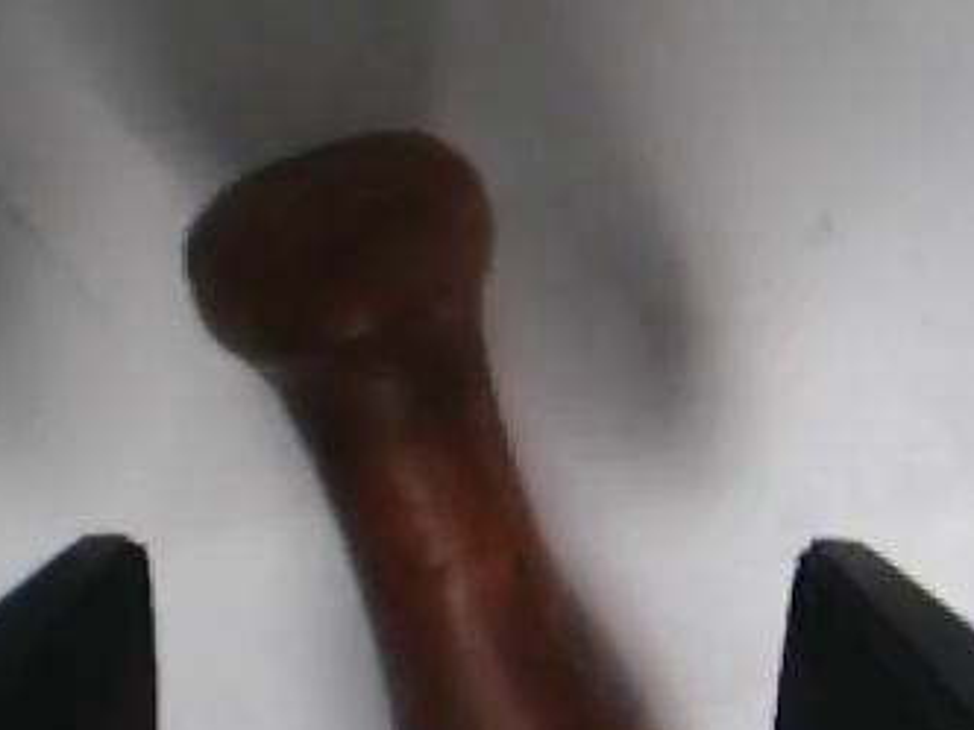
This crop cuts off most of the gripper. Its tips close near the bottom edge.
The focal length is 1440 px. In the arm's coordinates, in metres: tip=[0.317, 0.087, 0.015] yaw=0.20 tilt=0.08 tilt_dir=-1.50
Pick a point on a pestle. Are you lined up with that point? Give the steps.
Pestle: pixel (470, 666)
Spot straight below the gripper: (467, 690)
Offset right in the image ≈ 0.000 m
Offset up in the image ≈ 0.002 m
Image right, in the arm's axes = (cos(yaw), sin(yaw)) = (cos(0.20), sin(0.20)) = (0.980, 0.199)
Image up, in the arm's axes = (-sin(yaw), cos(yaw)) = (-0.199, 0.980)
Move = offset right × image right + offset up × image up = 0.000 × (0.980, 0.199) + 0.002 × (-0.199, 0.980) = (0.000, 0.002) m
Goal = tip + move = (0.317, 0.087) + (0.000, 0.002) = (0.317, 0.089) m
Distance to move = √(0.000² + 0.002²) = 0.002 m
Lined up (within 0.02 m)? 0.002 < 0.02, so yes
